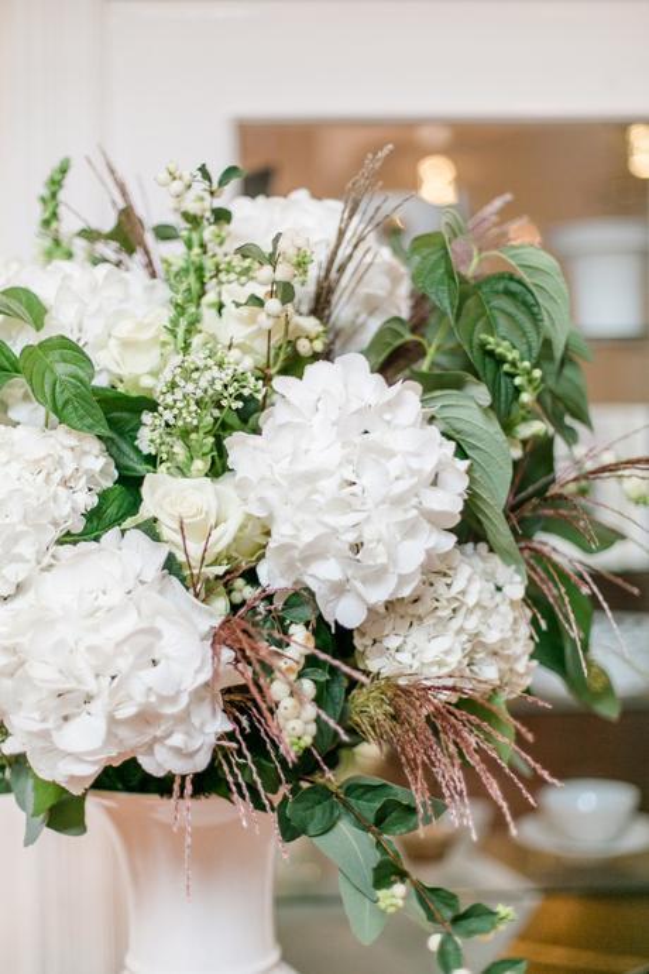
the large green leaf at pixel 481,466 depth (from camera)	1.33 m
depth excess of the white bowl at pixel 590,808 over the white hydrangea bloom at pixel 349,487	0.68 m
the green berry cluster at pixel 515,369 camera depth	1.37 m
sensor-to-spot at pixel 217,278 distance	1.37 m
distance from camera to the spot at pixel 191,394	1.27 m
